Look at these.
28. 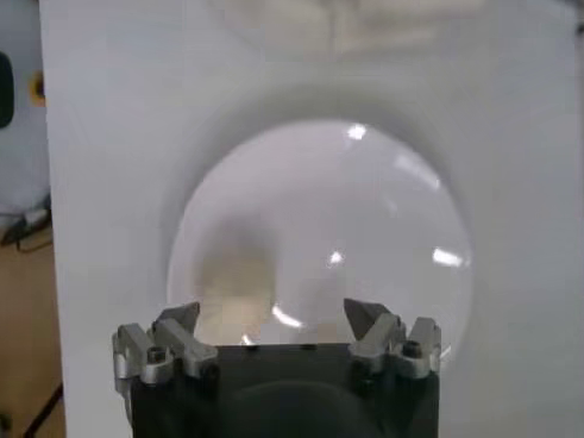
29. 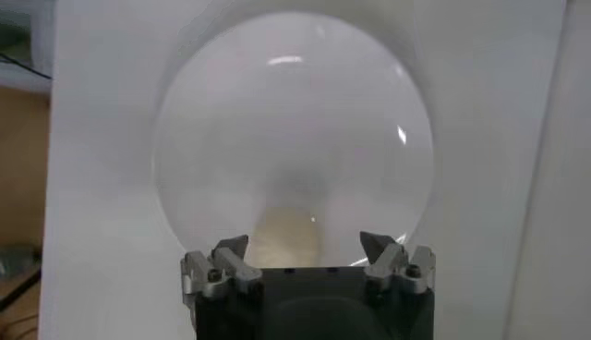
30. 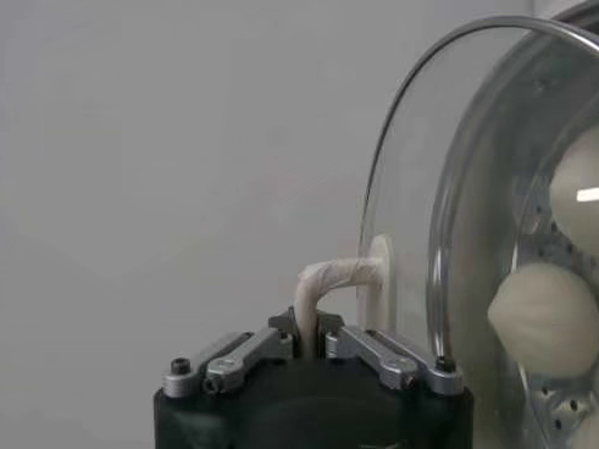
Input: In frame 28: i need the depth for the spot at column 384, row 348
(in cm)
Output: roughly 16.5cm
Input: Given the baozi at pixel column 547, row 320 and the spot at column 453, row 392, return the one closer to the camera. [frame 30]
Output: the spot at column 453, row 392
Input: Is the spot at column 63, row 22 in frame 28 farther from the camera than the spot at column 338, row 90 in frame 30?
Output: no
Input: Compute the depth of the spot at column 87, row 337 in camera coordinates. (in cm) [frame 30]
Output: roughly 49.9cm
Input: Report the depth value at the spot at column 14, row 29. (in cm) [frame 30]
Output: roughly 49.0cm
